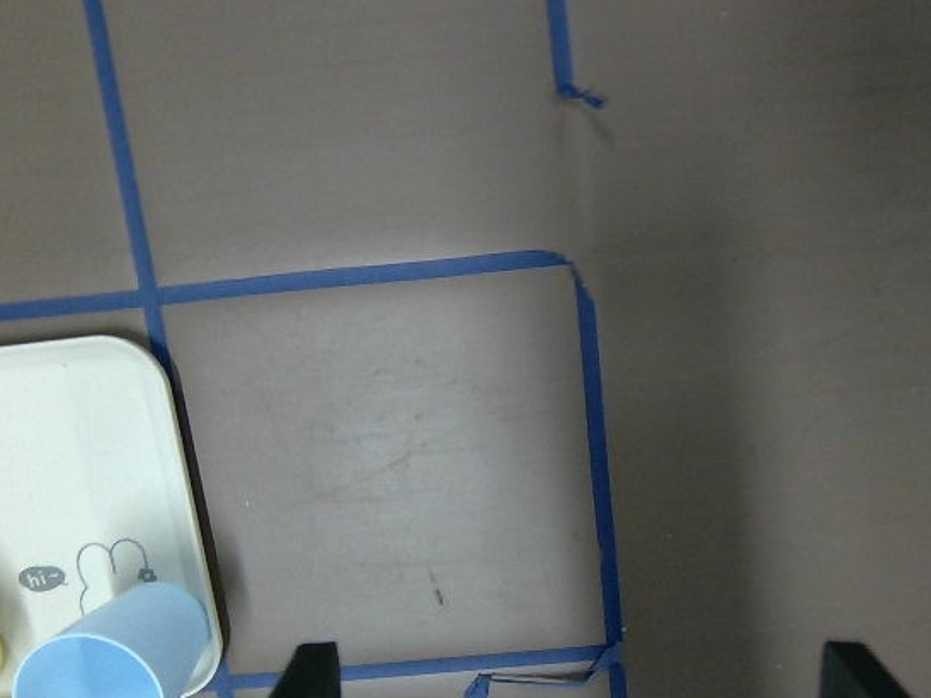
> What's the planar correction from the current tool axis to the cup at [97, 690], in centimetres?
The gripper should go 25 centimetres to the left and 15 centimetres down.
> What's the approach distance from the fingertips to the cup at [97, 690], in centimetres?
26 centimetres from the fingertips.
